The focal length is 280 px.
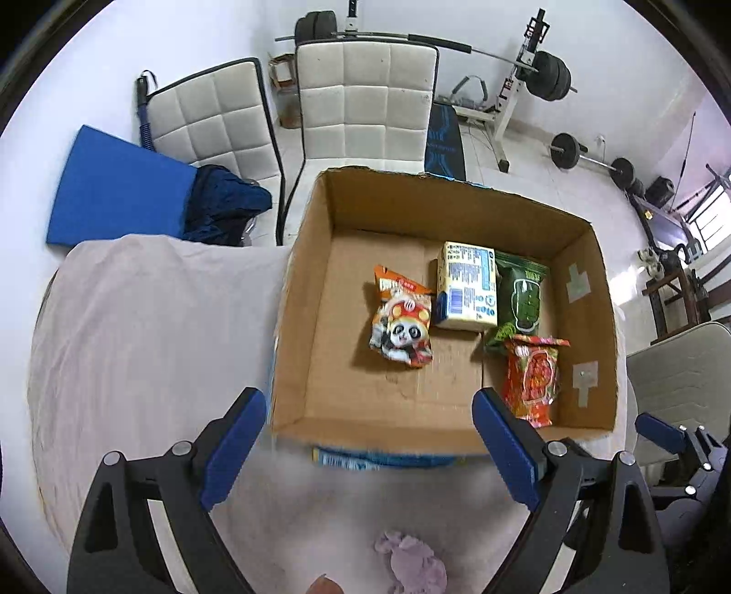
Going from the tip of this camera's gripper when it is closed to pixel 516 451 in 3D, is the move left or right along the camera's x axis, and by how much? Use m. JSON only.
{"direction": "right", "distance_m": 0.048}

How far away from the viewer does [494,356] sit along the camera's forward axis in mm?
308

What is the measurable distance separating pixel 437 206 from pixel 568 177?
6.457 feet

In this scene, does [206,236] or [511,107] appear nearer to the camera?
[206,236]

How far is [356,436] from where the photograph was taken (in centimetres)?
21.5

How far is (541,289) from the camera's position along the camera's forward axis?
0.334 meters

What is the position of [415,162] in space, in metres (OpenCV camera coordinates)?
(0.158, -0.482, 0.829)

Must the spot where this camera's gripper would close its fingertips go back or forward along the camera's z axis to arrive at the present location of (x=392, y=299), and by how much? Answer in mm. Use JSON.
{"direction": "forward", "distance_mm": 153}

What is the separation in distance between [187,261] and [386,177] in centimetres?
29.7

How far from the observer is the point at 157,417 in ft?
0.869

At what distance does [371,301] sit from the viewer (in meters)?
0.323

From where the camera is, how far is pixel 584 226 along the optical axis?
10.29 inches

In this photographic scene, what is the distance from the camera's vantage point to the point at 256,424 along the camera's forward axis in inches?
3.95

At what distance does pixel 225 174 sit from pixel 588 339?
92.7 centimetres

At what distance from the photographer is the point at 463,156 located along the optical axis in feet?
3.915

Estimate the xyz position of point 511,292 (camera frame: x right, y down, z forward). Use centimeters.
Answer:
(16.2, -1.8, 28.6)

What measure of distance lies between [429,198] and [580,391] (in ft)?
0.948

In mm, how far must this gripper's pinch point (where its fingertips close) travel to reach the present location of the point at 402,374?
178

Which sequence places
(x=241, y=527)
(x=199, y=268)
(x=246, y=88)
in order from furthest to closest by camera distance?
1. (x=246, y=88)
2. (x=199, y=268)
3. (x=241, y=527)

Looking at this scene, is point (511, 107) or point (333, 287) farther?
point (511, 107)

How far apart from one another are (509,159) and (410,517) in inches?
74.84

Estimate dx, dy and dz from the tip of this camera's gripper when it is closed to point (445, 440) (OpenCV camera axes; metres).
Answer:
(0.069, 0.082, 0.094)

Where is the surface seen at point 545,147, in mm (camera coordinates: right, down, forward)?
(1364, -1239, 1561)

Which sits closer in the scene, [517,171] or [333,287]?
[333,287]

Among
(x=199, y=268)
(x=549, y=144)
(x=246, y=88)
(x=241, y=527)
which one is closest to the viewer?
(x=241, y=527)

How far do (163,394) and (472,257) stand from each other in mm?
416

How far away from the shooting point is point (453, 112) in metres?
1.297
